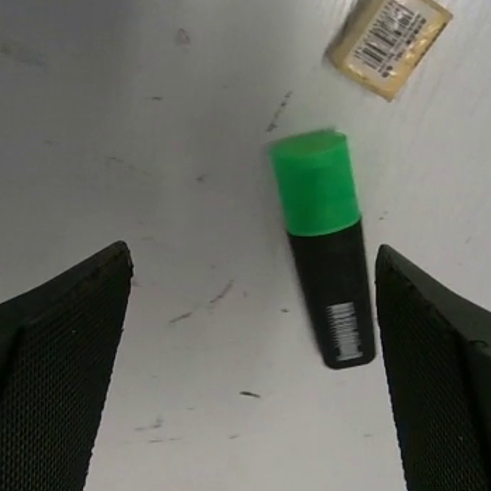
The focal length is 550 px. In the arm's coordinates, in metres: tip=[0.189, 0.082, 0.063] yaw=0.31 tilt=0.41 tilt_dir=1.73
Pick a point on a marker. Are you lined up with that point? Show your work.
Marker: at (311, 163)
Spot straight below the gripper: (246, 168)
Offset right in the image ≈ 0.021 m
Offset up in the image ≈ 0.009 m
Image right, in the arm's axes = (cos(yaw), sin(yaw)) = (cos(0.31), sin(0.31)) = (0.952, 0.305)
Image up, in the arm's axes = (-sin(yaw), cos(yaw)) = (-0.305, 0.952)
Move = offset right * image right + offset up * image up = 0.021 * (0.952, 0.305) + 0.009 * (-0.305, 0.952) = (0.017, 0.015) m
Goal = tip + move = (0.189, 0.082) + (0.017, 0.015) = (0.206, 0.097) m
Distance to move = sqrt(0.017^2 + 0.015^2) = 0.023 m
Lined up (within 0.02 m)? 0.023 >= 0.02, so no
